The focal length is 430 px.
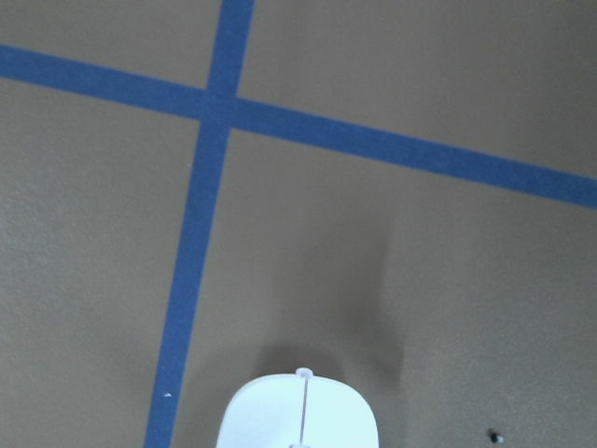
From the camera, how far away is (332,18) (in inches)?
5.55

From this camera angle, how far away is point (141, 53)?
0.14m

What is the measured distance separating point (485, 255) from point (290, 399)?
0.09 metres

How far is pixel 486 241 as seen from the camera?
15.9cm

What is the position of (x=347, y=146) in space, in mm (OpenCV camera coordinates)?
(17, -28, 150)

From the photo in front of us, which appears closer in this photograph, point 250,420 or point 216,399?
point 250,420

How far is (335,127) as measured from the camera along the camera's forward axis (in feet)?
0.49

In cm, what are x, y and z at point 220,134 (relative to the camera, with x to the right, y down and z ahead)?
(-2.7, -3.1, 14.9)

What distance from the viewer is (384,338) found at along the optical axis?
0.547 feet

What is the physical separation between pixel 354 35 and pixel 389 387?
13.1cm

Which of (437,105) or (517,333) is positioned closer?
(437,105)

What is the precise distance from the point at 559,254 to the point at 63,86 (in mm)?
185

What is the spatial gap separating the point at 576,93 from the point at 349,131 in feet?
0.26

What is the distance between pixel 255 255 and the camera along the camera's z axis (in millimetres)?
158

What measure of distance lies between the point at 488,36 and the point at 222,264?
0.12m

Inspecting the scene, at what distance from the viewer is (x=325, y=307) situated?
0.536ft

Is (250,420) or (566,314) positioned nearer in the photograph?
(250,420)

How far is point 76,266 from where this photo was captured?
158 millimetres

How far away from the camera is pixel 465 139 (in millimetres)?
151

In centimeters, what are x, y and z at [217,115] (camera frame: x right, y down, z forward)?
(-2.7, -3.8, 14.7)

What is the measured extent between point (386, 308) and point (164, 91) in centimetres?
11.1
